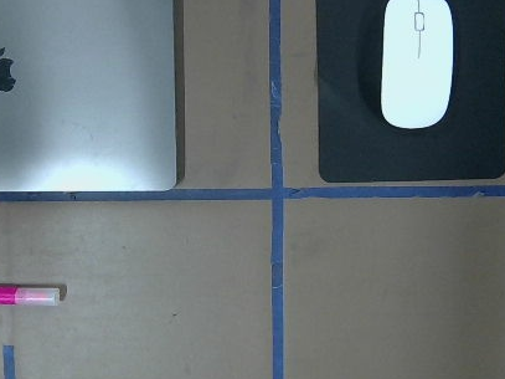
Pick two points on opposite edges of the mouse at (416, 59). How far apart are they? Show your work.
Real size ≈ 5.9 cm
Opposite edges: (383, 59), (454, 61)
Size in the image = √((454 − 383)² + (61 − 59)²) = 71 px
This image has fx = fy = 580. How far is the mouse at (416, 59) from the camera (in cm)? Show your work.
Depth = focal length × real size ÷ size in the image = 580 × 5.9 ÷ 71 = 48.2 cm
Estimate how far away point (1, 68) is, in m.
0.498
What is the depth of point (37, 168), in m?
0.507
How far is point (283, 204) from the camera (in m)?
0.514
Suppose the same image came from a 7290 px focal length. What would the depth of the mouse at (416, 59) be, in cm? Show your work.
Depth = focal length × real size ÷ size in the image = 7290 × 5.9 ÷ 71 = 605.8 cm
